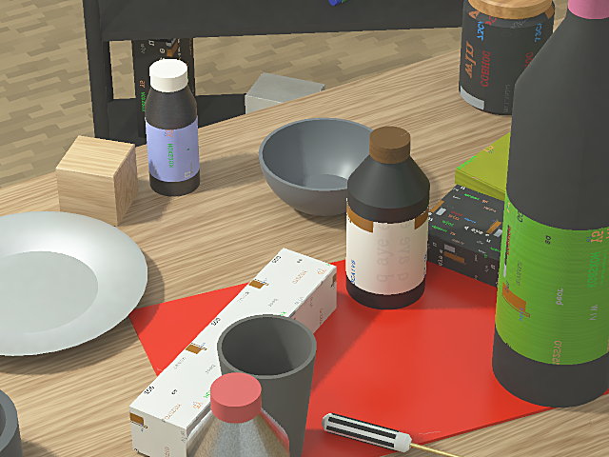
Query: Tell me the distance from the camera to the bottle at 387,224.
Result: Somewhere near 124 centimeters.
Query: Can you measure the block at 98,179 to the spot at 351,393?
Result: Straight line: 29 centimeters.
Query: which is deeper the block at 98,179 or the screwdriver at 373,434
Result: The block sits farther back.
